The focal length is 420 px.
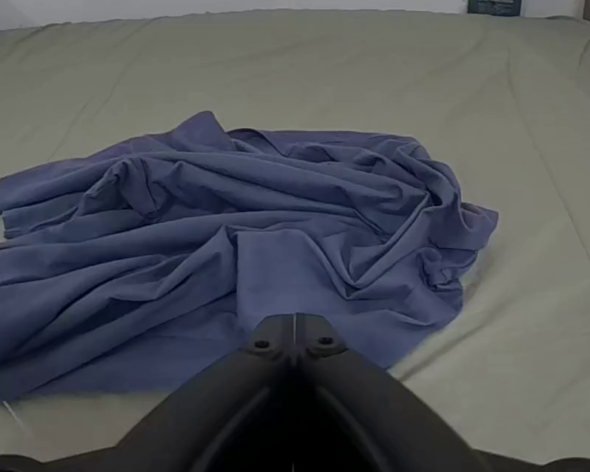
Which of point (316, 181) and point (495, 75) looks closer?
point (316, 181)

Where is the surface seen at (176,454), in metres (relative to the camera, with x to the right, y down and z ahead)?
(-0.019, 0.038, 0.065)

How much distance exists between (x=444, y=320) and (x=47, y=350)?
299mm

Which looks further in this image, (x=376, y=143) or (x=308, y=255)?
(x=376, y=143)

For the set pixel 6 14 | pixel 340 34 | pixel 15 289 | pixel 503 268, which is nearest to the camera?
pixel 15 289

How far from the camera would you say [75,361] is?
0.917 ft

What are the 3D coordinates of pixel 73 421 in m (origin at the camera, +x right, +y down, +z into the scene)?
(-0.151, 0.137, 0.255)

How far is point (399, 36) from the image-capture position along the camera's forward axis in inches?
30.88

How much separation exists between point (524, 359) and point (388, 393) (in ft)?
0.844

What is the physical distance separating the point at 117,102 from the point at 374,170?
426 millimetres

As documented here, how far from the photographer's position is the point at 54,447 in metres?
0.240

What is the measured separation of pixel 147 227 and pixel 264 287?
12.4 cm

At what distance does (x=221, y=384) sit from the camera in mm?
86

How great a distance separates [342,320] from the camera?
302 mm

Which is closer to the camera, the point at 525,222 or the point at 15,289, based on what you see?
the point at 15,289

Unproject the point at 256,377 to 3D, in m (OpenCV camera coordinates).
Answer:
(-0.008, 0.031, 0.089)

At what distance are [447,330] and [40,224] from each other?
384 mm

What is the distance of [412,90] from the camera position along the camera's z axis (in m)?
0.588

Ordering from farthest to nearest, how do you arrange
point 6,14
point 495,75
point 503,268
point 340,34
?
point 6,14
point 340,34
point 495,75
point 503,268

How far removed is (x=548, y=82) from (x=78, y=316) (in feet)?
2.400

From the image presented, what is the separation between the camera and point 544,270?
0.339m

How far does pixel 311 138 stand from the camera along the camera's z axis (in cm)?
45.5

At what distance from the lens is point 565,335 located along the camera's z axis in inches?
11.43
